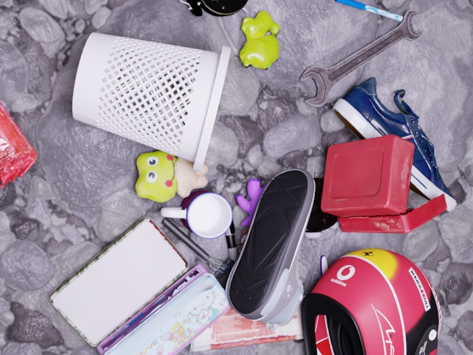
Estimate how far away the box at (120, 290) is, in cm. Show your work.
Opposite edges: (68, 323), (169, 240)
Real size ≈ 21.3 cm
Apparent size = √((169 - 68)² + (323 - 240)²) = 131 px
Focal length ≈ 610 px
Depth = focal length · real size / apparent size = 610 · 21.3 / 131 = 99.2 cm
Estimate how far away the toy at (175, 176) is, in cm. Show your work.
Opposite edges: (135, 181), (207, 181)
Real size ≈ 11.6 cm
Apparent size = 207 - 135 = 72 px
Depth = focal length · real size / apparent size = 610 · 11.6 / 72 = 98.3 cm
